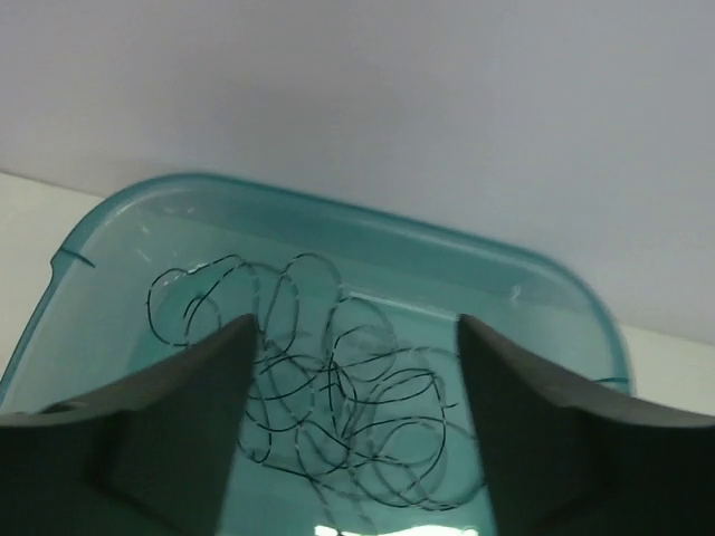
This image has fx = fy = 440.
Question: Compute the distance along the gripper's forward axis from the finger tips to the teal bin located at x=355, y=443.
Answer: Around 26 millimeters

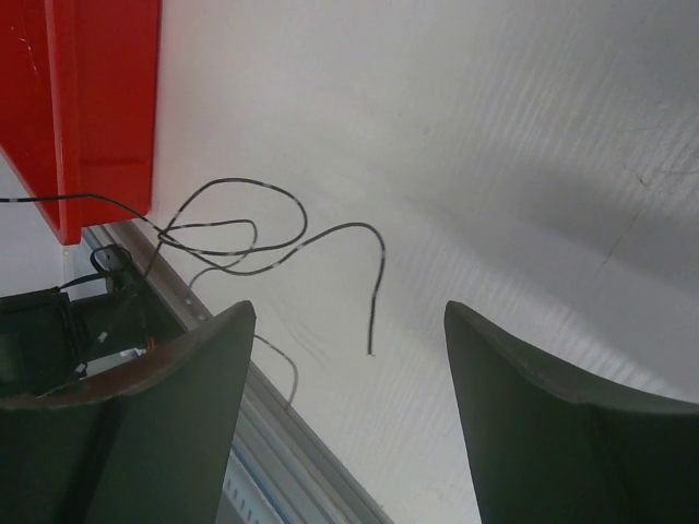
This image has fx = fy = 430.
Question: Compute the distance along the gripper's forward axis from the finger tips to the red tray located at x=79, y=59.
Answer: Around 222 millimeters

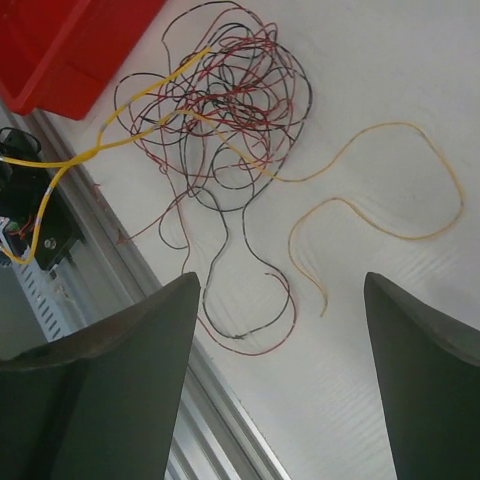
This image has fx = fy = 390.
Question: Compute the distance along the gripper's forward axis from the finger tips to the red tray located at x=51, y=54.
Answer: Around 301 millimeters

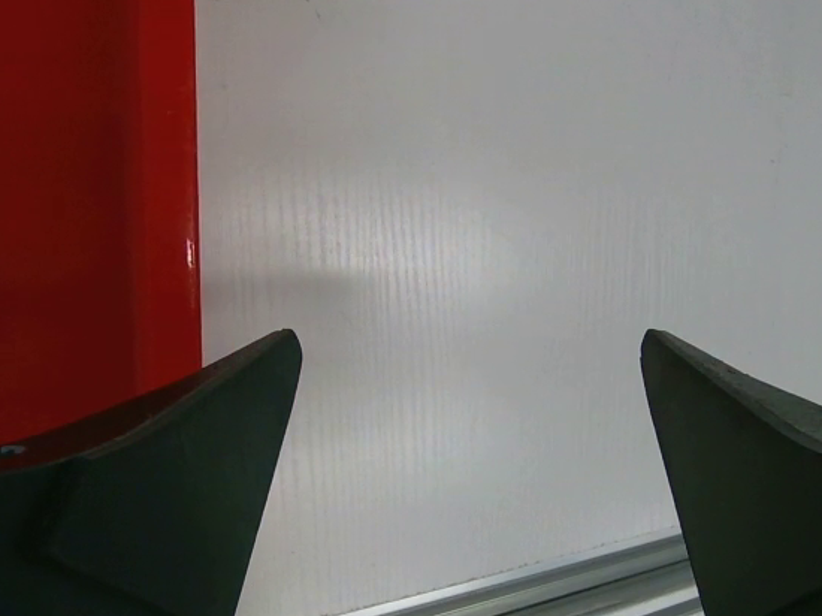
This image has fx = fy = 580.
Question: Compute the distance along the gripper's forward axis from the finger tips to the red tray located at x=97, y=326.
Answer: Around 41 millimeters

